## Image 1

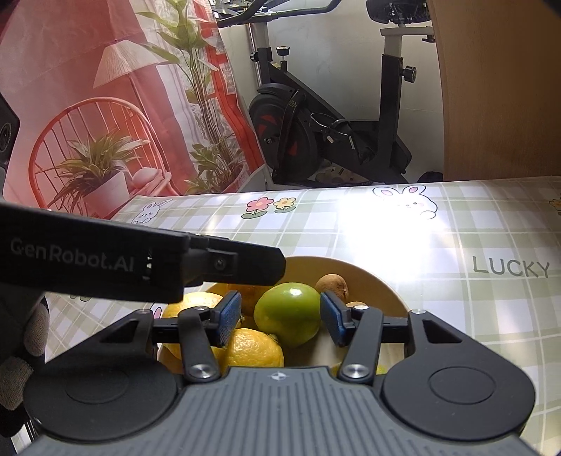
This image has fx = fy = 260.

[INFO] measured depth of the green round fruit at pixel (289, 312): 16.3 cm
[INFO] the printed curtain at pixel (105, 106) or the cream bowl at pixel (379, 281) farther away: The printed curtain
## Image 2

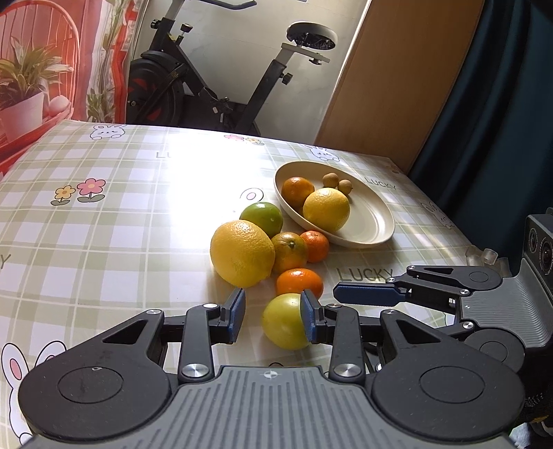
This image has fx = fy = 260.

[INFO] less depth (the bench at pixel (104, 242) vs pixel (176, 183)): The bench at pixel (104, 242)
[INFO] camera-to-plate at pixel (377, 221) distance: 38.1 cm
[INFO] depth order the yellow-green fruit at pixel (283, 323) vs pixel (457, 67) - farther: Pixel (457, 67)
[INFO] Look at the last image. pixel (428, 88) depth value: 54.9 cm
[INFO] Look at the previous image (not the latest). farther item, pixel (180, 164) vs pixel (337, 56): Pixel (337, 56)
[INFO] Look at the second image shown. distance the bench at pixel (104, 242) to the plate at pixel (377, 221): 37.1 cm
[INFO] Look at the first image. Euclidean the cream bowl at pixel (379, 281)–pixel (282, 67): 101.8 cm
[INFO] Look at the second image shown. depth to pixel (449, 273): 17.2 cm
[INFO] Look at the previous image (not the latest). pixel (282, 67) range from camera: 91.3 cm
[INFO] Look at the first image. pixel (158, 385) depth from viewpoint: 4.9 cm
